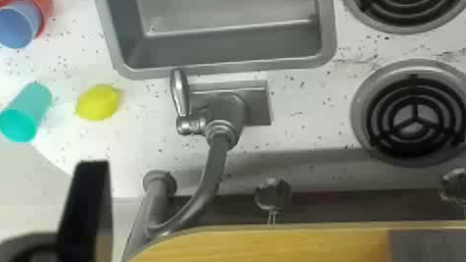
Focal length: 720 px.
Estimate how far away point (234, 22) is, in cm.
83.0
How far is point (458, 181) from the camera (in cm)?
77.5
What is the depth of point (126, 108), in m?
0.84
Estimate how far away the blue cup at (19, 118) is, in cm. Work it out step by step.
Real size ≈ 7.5 cm
Opposite edges: (9, 139), (37, 83)
Apparent size = sqrt((37 - 9)^2 + (139 - 83)^2) = 63 px
Depth = focal length * real size / apparent size = 720 * 7.5 / 63 = 85.7 cm
